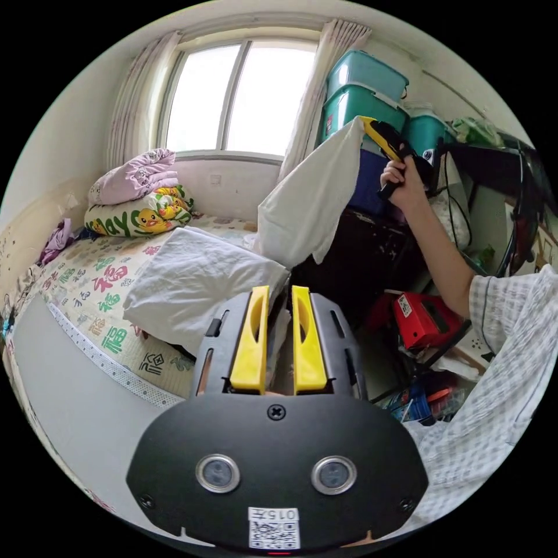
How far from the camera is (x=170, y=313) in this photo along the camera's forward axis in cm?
33.1

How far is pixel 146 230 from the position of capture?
2.833 feet

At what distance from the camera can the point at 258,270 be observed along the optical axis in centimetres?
39.1

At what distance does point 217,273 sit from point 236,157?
135.8 centimetres

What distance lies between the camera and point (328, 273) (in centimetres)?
91.2

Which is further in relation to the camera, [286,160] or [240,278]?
[286,160]

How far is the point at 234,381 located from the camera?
61 mm

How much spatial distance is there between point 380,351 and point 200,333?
1250 mm

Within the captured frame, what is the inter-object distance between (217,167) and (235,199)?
34.1 centimetres

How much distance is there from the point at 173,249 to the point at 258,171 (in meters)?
1.144

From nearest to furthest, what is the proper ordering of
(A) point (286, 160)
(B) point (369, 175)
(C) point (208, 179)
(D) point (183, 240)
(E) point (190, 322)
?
1. (E) point (190, 322)
2. (D) point (183, 240)
3. (B) point (369, 175)
4. (A) point (286, 160)
5. (C) point (208, 179)

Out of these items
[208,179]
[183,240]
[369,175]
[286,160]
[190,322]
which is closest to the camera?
[190,322]

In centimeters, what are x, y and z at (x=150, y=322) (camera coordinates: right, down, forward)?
(-33.2, 9.4, 33.1)

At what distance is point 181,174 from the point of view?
3.684 ft

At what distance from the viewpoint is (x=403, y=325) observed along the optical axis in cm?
60.7

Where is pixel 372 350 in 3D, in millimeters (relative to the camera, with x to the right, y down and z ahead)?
(685, 481, 1041)

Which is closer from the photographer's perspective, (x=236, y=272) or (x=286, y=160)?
(x=236, y=272)

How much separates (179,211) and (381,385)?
190.9 centimetres

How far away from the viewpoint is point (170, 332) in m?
0.333

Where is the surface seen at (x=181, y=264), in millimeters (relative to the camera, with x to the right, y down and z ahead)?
(-254, -54, 372)

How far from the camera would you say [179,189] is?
1041mm

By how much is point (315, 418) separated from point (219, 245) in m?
0.437

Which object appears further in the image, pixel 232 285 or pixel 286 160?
pixel 286 160
